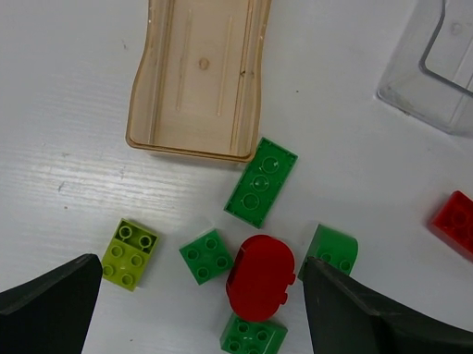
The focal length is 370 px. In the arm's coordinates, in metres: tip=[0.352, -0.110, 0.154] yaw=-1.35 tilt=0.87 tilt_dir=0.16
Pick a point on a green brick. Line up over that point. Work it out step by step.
Green brick: pixel (206, 256)
Where the gripper would land: (192, 244)
Offset right in the picture ≈ 0.011 m
Offset up in the picture ≈ -0.010 m
Picture right, in the arm's axes = (cos(yaw), sin(yaw)) = (cos(-1.35), sin(-1.35)) = (0.219, -0.976)
Picture up, in the arm's axes = (-sin(yaw), cos(yaw)) = (0.976, 0.219)
Move = offset right × picture right + offset up × picture up = 0.011 × (0.219, -0.976) + (-0.010) × (0.976, 0.219) = (-0.007, -0.013) m
Goal = tip + move = (0.352, -0.110) + (-0.007, -0.013) = (0.345, -0.123) m
Length of the move = √((-0.007)² + (-0.013)²) = 0.015 m
Already lined up (within 0.02 m)? 0.015 < 0.02, so yes
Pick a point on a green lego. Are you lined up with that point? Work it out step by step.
Green lego: pixel (262, 180)
Where the gripper would land: (192, 244)
Offset right in the picture ≈ 0.054 m
Offset up in the picture ≈ 0.048 m
Picture right, in the arm's axes = (cos(yaw), sin(yaw)) = (cos(-1.35), sin(-1.35)) = (0.219, -0.976)
Picture up, in the arm's axes = (-sin(yaw), cos(yaw)) = (0.976, 0.219)
Move = offset right × picture right + offset up × picture up = 0.054 × (0.219, -0.976) + 0.048 × (0.976, 0.219) = (0.059, -0.042) m
Goal = tip + move = (0.352, -0.110) + (0.059, -0.042) = (0.411, -0.152) m
Length of the move = √(0.059² + (-0.042)²) = 0.072 m
Lined up (within 0.02 m)? 0.072 ≥ 0.02, so no
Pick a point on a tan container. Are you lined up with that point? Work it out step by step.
Tan container: pixel (196, 91)
Where the gripper would land: (192, 244)
Offset right in the picture ≈ 0.003 m
Offset up in the picture ≈ 0.118 m
Picture right, in the arm's axes = (cos(yaw), sin(yaw)) = (cos(-1.35), sin(-1.35)) = (0.219, -0.976)
Picture up, in the arm's axes = (-sin(yaw), cos(yaw)) = (0.976, 0.219)
Move = offset right × picture right + offset up × picture up = 0.003 × (0.219, -0.976) + 0.118 × (0.976, 0.219) = (0.116, 0.023) m
Goal = tip + move = (0.352, -0.110) + (0.116, 0.023) = (0.468, -0.087) m
Length of the move = √(0.116² + 0.023²) = 0.118 m
Lined up (within 0.02 m)? 0.118 ≥ 0.02, so no
